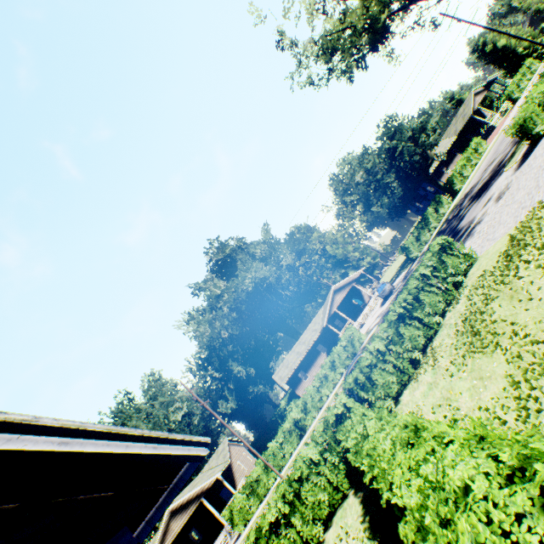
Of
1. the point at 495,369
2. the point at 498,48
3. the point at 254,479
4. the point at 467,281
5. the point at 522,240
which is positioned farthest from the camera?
the point at 498,48

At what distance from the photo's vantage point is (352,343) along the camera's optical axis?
28.3m

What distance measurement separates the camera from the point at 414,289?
12.5m

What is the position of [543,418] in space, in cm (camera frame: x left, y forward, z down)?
(-450, 451, 243)

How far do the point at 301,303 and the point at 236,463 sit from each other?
40797 mm

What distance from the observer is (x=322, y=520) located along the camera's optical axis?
31.8 feet

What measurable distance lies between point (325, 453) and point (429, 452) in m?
8.31

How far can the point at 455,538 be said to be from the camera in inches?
84.4

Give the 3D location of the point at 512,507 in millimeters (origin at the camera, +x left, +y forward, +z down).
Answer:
(-1704, 1930, 1673)

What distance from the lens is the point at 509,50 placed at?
149 ft

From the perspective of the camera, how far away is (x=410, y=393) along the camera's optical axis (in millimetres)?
10648

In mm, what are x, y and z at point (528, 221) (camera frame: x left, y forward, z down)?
(-8656, 9188, -1708)

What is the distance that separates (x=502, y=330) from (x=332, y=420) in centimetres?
699

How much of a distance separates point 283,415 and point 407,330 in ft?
161

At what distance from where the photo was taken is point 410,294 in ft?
41.6

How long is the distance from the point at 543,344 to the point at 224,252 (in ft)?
223

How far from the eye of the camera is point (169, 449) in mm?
2994

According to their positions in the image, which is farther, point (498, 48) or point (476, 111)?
point (476, 111)

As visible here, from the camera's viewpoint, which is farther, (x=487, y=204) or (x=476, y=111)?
(x=476, y=111)

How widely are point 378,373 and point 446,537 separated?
32.2ft

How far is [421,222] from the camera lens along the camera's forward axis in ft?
111

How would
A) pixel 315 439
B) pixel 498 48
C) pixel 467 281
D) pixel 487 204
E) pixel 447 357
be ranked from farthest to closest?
pixel 498 48 → pixel 487 204 → pixel 467 281 → pixel 315 439 → pixel 447 357

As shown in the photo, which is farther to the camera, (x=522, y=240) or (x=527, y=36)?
(x=527, y=36)
